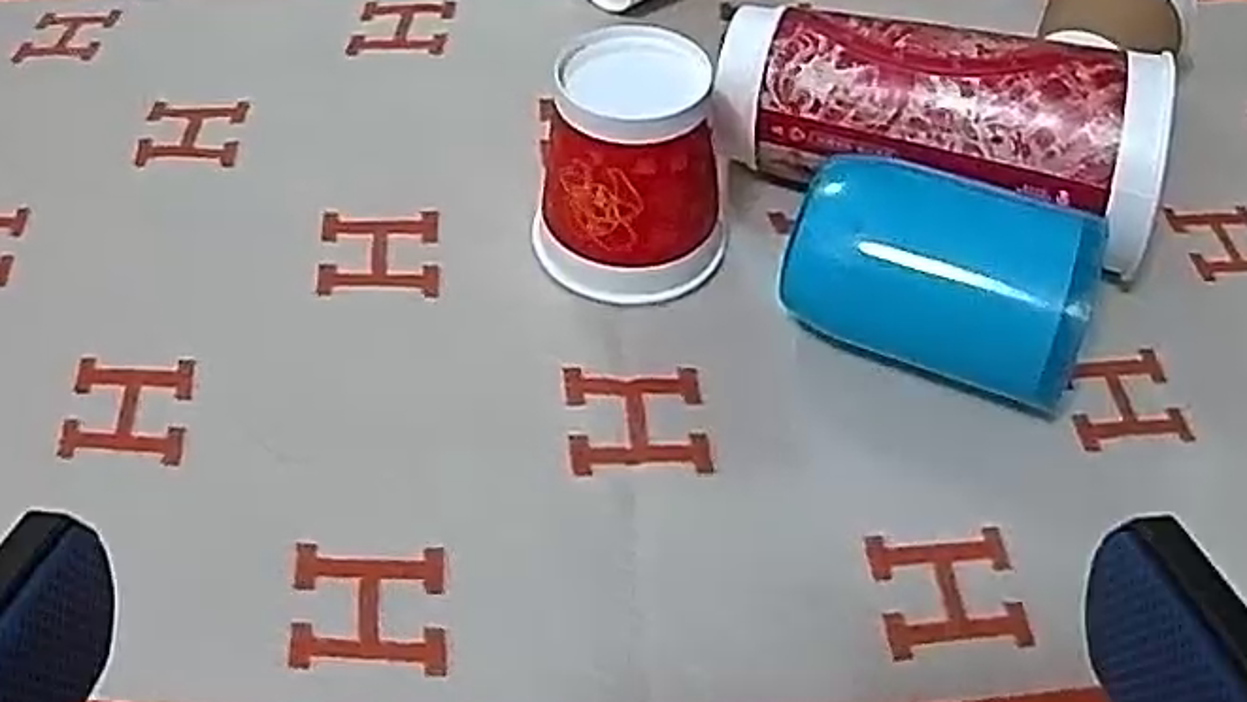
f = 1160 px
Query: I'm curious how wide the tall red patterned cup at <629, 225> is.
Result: about 6 cm
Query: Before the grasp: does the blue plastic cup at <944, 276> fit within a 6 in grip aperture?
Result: yes
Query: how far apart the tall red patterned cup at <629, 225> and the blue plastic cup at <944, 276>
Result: about 11 cm
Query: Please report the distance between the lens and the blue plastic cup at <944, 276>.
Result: about 36 cm
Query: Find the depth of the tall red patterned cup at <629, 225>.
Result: about 40 cm
